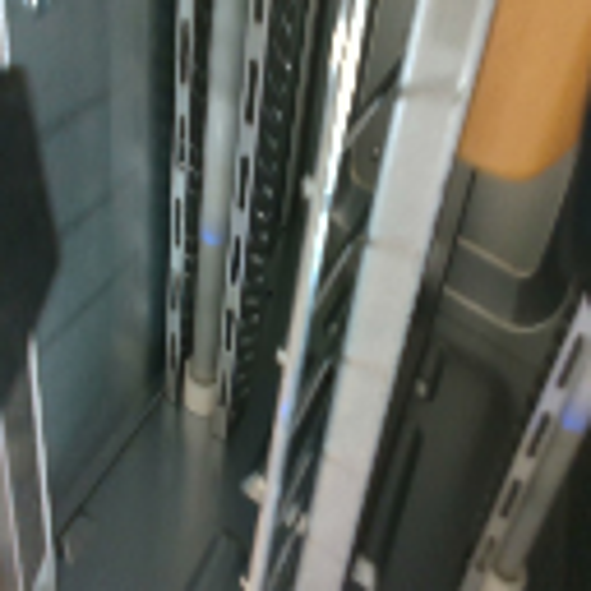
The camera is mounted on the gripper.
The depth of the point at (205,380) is 22.9 cm.
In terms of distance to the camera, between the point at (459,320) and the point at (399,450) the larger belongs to the point at (459,320).
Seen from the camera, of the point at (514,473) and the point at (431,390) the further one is the point at (431,390).
